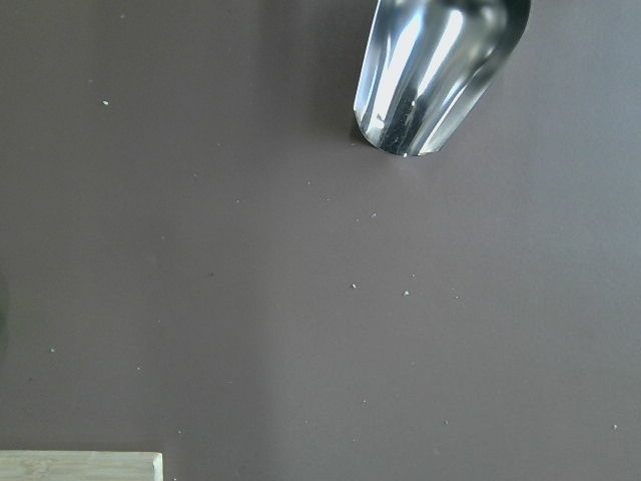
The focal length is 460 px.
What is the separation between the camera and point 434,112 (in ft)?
1.048

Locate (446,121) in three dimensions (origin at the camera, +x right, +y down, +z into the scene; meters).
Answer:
(0.086, -0.081, 0.319)

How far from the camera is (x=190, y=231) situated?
0.342m

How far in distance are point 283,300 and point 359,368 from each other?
0.250 feet

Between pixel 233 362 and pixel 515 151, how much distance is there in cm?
26.1

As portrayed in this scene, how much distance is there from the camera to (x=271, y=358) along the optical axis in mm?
346

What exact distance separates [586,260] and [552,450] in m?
0.147

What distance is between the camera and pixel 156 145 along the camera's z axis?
0.339 metres

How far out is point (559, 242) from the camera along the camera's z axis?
0.345m

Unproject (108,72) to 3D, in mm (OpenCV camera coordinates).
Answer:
(-155, -121, 337)

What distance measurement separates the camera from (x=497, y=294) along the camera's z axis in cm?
34.6

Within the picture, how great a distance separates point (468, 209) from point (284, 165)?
0.139 meters

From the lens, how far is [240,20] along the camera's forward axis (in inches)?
13.24

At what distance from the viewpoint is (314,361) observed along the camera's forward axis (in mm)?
346

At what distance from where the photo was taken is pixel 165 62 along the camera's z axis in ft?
1.106

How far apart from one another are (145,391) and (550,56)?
1.275ft

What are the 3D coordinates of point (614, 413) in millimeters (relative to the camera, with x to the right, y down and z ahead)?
(222, 133, 350)

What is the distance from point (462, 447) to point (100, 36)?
406 mm
